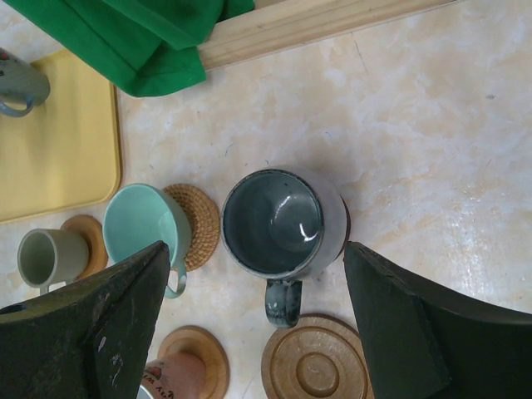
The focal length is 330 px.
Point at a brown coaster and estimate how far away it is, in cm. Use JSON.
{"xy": [202, 212], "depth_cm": 35.5}
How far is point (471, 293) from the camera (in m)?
0.27
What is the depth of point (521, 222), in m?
0.26
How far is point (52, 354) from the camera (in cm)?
6.5
